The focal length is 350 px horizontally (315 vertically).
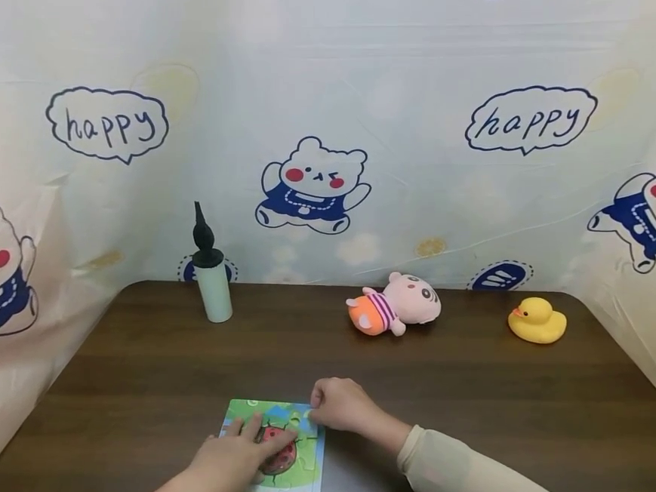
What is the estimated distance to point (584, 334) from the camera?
2.352 feet

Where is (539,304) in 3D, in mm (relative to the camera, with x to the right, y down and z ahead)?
(402, 124, 664)

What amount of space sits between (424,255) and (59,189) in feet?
2.14

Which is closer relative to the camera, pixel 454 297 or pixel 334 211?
pixel 334 211

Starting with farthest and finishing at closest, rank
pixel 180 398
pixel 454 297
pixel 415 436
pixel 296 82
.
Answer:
pixel 454 297 > pixel 180 398 > pixel 296 82 > pixel 415 436

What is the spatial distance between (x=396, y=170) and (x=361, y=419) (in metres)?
0.41

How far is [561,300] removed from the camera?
0.79 metres

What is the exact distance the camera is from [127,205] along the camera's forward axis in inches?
25.05

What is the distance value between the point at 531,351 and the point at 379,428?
413 mm

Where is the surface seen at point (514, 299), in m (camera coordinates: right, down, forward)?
(0.440, 0.140, 0.827)

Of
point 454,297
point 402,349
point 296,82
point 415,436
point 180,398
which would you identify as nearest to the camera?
point 415,436

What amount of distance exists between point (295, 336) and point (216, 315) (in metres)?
0.16

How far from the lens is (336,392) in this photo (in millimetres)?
472

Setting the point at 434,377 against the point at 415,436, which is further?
the point at 434,377

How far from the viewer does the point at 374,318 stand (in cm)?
64.9

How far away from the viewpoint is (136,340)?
2.226 feet

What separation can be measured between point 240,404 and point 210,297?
0.701 feet

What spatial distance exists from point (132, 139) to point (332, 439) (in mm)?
548

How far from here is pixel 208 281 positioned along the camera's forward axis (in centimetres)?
64.4

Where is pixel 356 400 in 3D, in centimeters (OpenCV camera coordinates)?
(3.6, 21.6, 44.9)

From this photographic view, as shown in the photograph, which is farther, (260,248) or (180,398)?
(260,248)

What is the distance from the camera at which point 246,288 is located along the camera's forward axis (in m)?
0.79

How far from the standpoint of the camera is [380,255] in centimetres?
72.5
